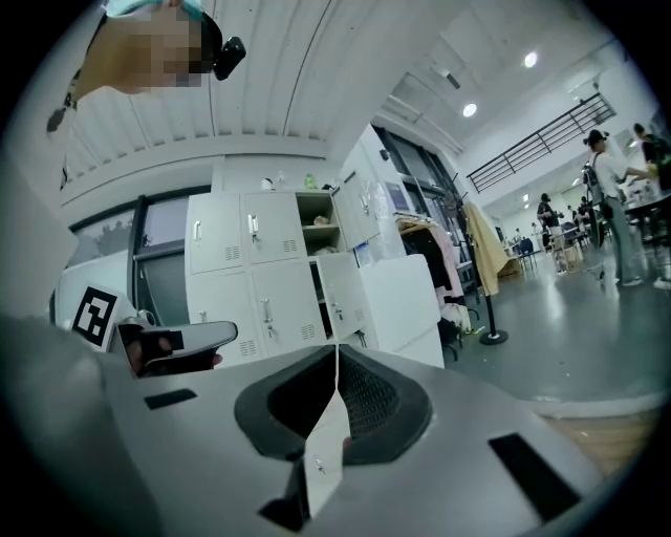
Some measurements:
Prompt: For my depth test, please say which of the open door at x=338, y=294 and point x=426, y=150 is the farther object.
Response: point x=426, y=150

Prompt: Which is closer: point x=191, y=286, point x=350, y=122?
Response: point x=191, y=286

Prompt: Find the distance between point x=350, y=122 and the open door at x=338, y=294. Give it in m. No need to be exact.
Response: around 1.6 m

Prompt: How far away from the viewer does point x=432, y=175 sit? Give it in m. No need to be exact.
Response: around 3.7 m

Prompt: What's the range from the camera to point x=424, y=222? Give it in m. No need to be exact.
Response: around 1.6 m

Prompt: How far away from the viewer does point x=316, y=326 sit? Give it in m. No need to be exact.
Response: around 0.8 m

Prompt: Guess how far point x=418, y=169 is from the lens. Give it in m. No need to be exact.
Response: around 3.4 m

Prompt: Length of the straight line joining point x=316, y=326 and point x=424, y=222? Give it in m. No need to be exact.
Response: around 1.6 m

